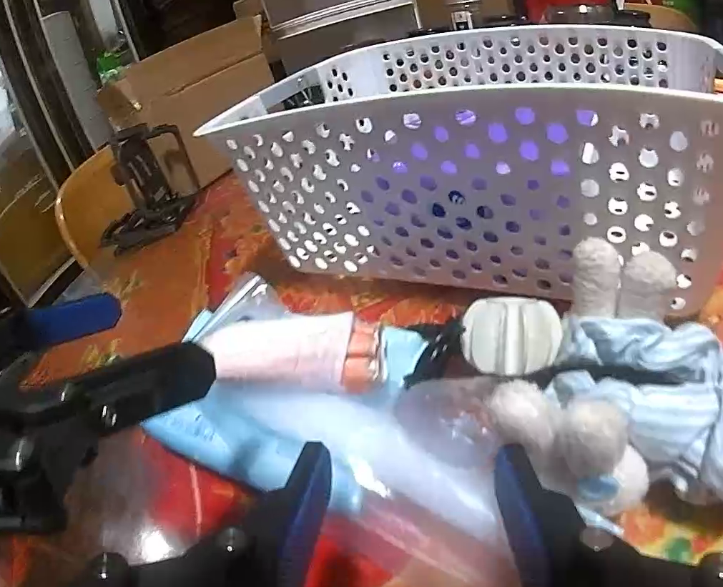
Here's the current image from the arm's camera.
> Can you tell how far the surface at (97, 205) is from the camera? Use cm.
I'd say 63.5 centimeters.
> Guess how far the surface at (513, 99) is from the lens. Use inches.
The depth is 5.6 inches.
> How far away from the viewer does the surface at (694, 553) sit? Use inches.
Maybe 4.1 inches.
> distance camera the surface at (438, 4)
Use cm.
Its depth is about 86.1 centimeters.
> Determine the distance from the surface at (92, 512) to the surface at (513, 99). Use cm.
About 30.4 centimeters apart.
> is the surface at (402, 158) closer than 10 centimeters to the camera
No
